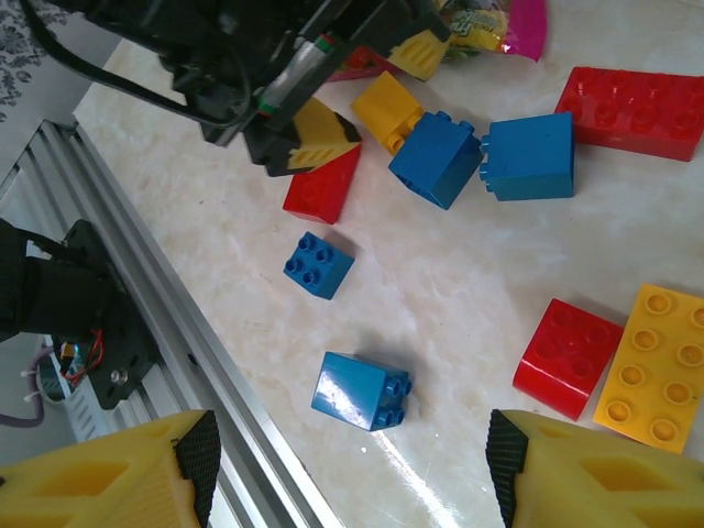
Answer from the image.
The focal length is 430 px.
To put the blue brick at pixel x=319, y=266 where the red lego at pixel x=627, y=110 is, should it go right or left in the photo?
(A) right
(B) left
(A) right
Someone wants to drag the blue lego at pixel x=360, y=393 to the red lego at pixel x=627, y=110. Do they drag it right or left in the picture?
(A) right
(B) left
(A) right
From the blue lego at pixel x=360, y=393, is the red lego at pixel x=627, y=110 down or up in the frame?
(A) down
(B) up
(B) up
